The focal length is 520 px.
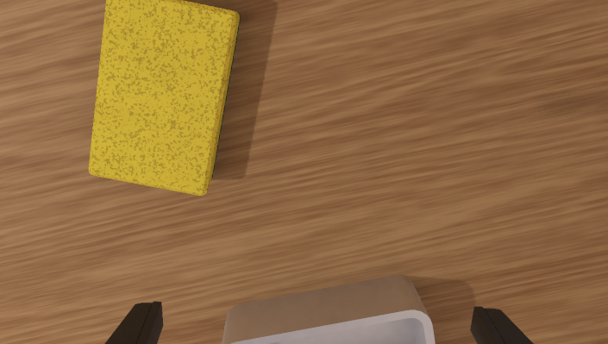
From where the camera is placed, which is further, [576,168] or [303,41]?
[576,168]

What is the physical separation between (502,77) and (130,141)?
203 millimetres

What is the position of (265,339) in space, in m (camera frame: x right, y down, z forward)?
(-0.022, 0.092, 0.285)

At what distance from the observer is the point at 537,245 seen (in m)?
0.319

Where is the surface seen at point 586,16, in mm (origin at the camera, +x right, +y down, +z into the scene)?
(151, -83, 281)

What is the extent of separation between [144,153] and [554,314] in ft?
0.884

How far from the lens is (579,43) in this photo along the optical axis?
285mm

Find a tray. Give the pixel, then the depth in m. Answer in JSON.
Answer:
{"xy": [329, 315], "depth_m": 0.292}

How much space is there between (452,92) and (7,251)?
278 mm

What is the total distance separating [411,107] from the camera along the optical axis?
0.291m

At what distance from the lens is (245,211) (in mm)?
305

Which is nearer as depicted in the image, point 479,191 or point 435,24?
point 435,24

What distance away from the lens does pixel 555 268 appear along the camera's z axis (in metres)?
0.324

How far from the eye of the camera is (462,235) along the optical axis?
0.315 metres

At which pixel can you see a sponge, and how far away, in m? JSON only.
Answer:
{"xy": [161, 90], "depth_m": 0.253}

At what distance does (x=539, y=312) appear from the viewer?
13.12 inches

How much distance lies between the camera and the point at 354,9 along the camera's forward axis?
27.4cm

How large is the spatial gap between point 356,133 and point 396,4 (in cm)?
7.2

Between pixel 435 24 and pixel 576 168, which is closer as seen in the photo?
pixel 435 24
